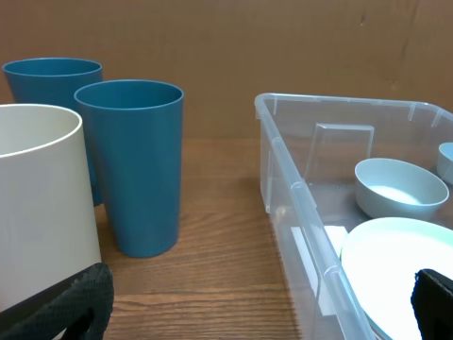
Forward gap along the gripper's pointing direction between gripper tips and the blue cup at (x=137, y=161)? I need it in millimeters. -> 167 mm
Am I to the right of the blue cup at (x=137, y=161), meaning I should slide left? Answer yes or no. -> yes
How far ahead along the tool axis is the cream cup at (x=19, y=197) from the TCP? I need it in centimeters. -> 7.3 cm
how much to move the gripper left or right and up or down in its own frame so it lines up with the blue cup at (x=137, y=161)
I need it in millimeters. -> left by 110 mm, down by 36 mm
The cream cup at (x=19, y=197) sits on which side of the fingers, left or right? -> left
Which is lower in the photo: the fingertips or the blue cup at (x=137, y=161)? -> the fingertips
